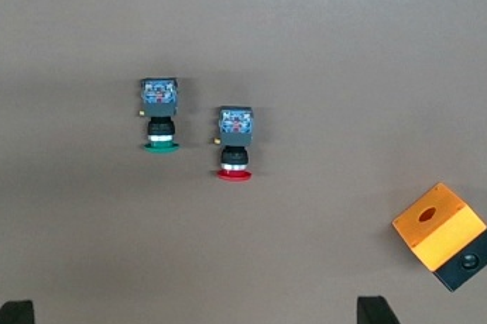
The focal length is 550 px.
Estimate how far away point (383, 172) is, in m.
0.610
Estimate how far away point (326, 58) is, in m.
0.586
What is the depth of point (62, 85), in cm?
59.3
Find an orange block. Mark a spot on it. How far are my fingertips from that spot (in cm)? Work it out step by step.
Where the fingertips would meet: pixel (197, 307), depth ≈ 16.4 cm
Orange block: pixel (438, 226), depth ≈ 54.7 cm
Forward = object depth - fingertip depth = 54.7 - 16.4 = 38.3 cm
Right of the fingertips ≈ 21.7 cm
Down from the fingertips ≈ 5.8 cm
Total distance = √(forward² + right² + down²) = √(38.3² + 21.7² + 5.8²) = 44.4 cm
